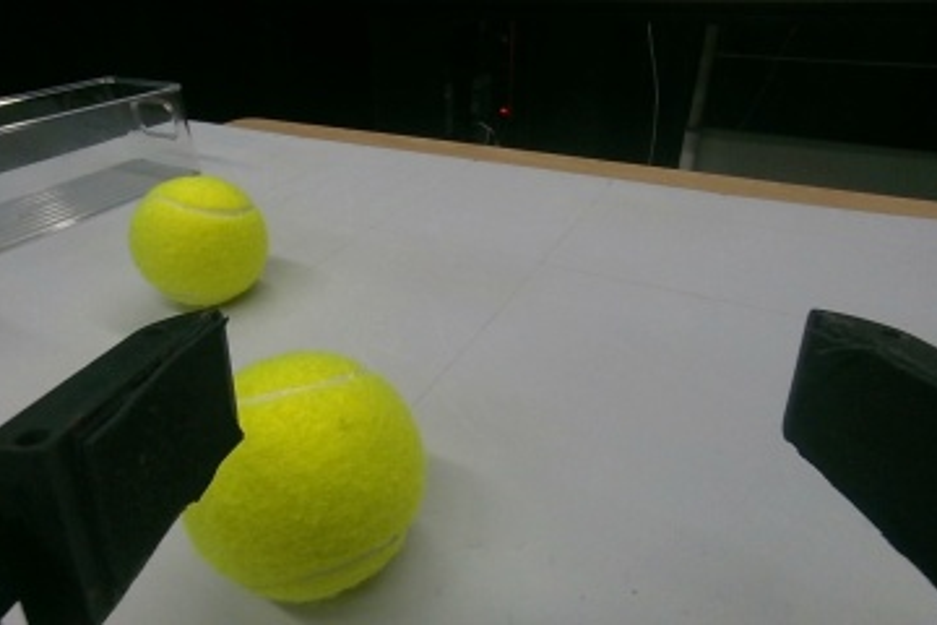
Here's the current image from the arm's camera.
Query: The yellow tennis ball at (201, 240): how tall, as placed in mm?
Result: Approximately 62 mm
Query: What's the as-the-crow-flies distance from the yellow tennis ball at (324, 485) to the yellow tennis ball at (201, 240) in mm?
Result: Approximately 178 mm
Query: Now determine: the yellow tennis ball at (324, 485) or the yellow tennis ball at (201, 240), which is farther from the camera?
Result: The yellow tennis ball at (201, 240)
